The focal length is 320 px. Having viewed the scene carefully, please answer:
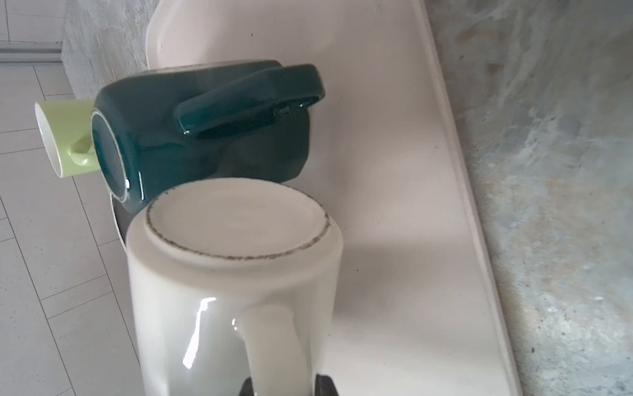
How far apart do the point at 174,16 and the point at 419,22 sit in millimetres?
248

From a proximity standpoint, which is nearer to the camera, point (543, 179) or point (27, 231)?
point (543, 179)

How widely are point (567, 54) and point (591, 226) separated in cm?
6.3

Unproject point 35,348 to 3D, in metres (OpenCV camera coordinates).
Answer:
(-0.552, 0.275, 0.570)

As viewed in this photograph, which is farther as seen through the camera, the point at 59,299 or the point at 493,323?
the point at 59,299

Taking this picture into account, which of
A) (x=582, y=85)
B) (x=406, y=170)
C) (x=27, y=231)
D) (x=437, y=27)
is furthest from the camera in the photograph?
(x=27, y=231)

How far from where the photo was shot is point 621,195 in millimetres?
129

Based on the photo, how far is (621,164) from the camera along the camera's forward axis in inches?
4.97

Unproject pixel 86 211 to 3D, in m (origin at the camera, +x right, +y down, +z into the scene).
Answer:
(-0.505, 0.028, 0.659)

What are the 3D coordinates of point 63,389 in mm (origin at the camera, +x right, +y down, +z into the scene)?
(-511, 359, 588)

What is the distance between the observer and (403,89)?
0.17 m

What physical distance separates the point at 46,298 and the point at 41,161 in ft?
0.86

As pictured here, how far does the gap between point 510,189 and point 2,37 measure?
0.84 meters

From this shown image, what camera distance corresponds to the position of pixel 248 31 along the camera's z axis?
0.23m

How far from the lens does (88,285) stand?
2.103ft

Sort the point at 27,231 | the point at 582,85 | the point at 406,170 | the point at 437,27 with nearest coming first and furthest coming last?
the point at 582,85 < the point at 437,27 < the point at 406,170 < the point at 27,231

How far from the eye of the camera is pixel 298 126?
196mm

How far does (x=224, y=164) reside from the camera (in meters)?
0.17

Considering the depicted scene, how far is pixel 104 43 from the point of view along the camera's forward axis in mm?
448

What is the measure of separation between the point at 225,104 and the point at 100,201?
69.1 cm

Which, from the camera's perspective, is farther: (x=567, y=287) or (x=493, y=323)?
(x=493, y=323)

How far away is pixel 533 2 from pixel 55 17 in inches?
29.04

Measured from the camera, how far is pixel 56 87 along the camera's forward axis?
0.65 metres
